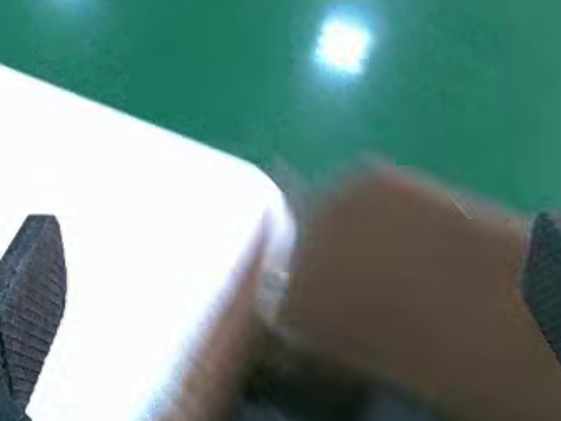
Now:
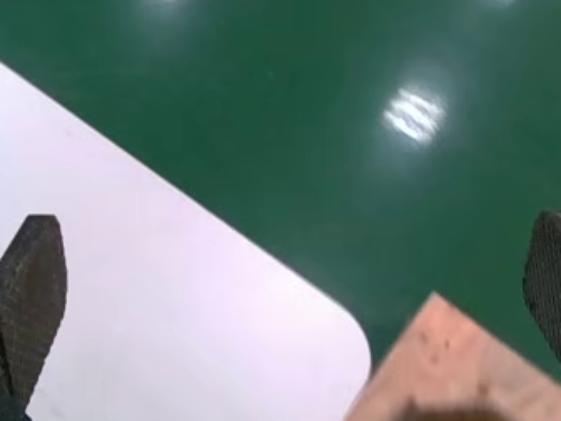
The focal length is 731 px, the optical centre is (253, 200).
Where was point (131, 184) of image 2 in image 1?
[51, 130]
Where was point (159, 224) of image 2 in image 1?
[86, 163]
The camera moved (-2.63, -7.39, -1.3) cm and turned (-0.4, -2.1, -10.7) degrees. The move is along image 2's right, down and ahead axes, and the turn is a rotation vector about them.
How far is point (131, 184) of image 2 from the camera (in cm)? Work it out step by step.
Match in image 1: (51, 130)
Lens distortion: small
Corrected for the turn = (51, 130) rotated by (0.4, 2.1, 10.7) degrees = (96, 92)
Shift in y = 92 - 184 = -92 px
Pixels from centre = 92 - 200 = -108 px
Depth = (focal length * move down - pixels from centre * move ahead) / shift = (731 * (-7.39) - (-108) * (-1.3)) / (-92) = (-5402.09 - 140.4) / (-92) = -5542.49 / (-92) = 60.2 cm
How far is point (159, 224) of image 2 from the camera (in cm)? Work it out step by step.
Match in image 1: (86, 163)
Lens distortion: small
Corrected for the turn = (86, 163) rotated by (0.4, 2.1, 10.7) degrees = (124, 131)
Shift in y = 131 - 224 = -93 px
Pixels from centre = 131 - 200 = -69 px
Depth = (focal length * move down - pixels from centre * move ahead) / shift = (731 * (-7.39) - (-69) * (-1.3)) / (-93) = (-5402.09 - 89.7) / (-93) = -5491.79 / (-93) = 59.1 cm
